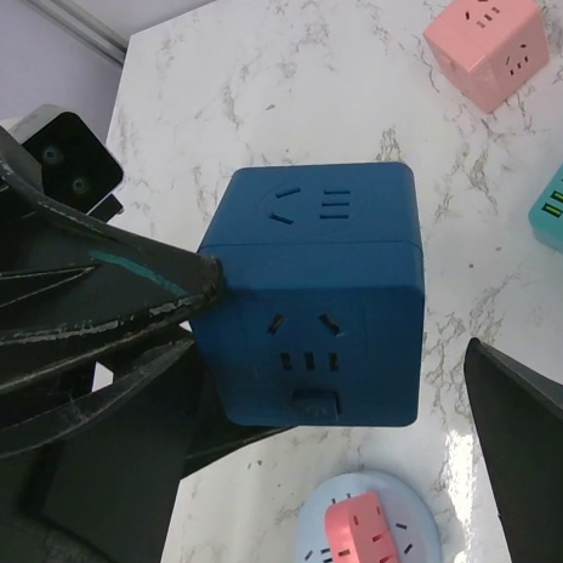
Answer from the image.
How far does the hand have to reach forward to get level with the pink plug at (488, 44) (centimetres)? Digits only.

25.0

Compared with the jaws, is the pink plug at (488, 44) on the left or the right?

right

